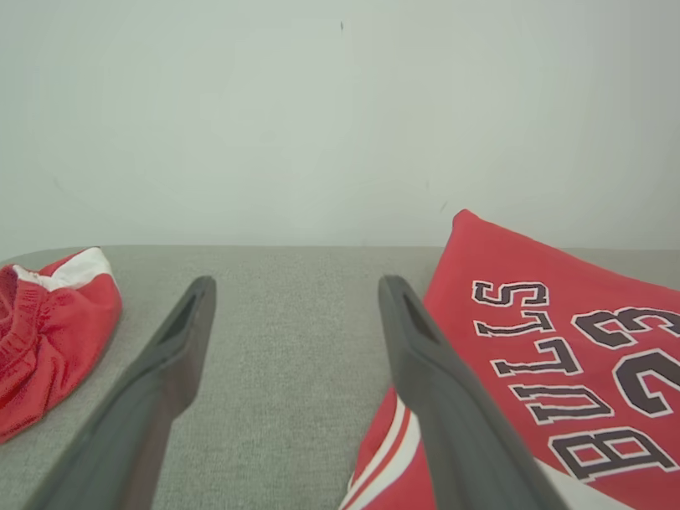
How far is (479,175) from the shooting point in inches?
25.62

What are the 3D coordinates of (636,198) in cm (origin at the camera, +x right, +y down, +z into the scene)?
(48.4, -9.1, 70.9)

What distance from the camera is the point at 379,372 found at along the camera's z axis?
275 mm

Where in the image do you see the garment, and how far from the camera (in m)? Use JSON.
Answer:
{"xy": [635, 378], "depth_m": 0.269}

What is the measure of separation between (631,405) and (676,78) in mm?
612

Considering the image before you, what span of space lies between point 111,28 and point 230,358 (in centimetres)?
47.8

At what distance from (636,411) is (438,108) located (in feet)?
1.521

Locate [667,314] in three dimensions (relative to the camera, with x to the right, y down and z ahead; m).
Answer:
(0.238, 0.044, 0.310)

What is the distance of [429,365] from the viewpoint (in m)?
0.081

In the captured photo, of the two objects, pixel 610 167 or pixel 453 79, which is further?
pixel 610 167

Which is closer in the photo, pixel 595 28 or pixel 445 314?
pixel 445 314

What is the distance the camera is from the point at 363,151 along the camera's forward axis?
0.608 m

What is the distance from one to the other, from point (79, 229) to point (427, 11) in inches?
22.89

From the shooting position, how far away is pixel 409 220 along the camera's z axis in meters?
0.661

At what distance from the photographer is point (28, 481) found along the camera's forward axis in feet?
0.599

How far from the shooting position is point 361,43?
0.555 metres

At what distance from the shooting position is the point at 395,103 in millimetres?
591

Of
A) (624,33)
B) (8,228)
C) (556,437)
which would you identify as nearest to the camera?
(556,437)
